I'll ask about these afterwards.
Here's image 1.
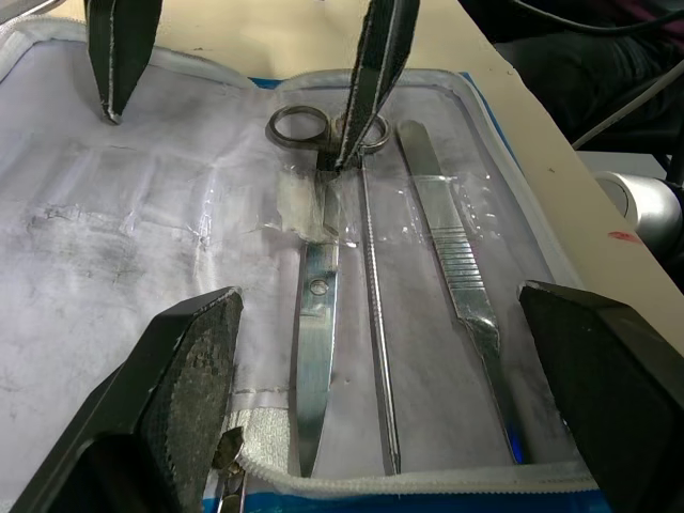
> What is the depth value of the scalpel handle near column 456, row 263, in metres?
0.115 meters
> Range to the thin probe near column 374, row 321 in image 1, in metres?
0.101 meters
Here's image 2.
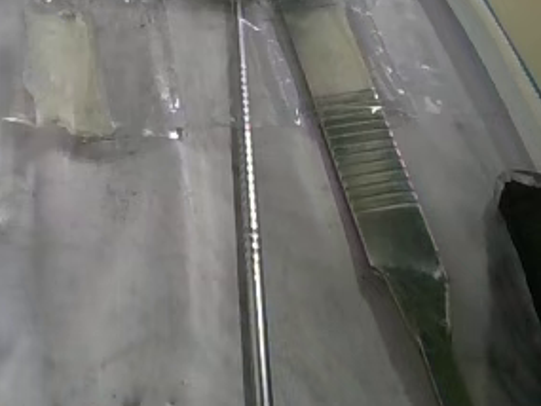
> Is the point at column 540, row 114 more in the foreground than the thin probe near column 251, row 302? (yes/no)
No
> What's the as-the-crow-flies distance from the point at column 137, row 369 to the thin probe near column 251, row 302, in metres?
0.017 meters
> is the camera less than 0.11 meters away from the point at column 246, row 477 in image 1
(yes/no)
Yes
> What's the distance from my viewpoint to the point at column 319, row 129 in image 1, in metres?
0.150 meters
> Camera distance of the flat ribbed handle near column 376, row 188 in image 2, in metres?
0.110 meters
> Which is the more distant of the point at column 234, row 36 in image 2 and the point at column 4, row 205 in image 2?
The point at column 234, row 36 in image 2
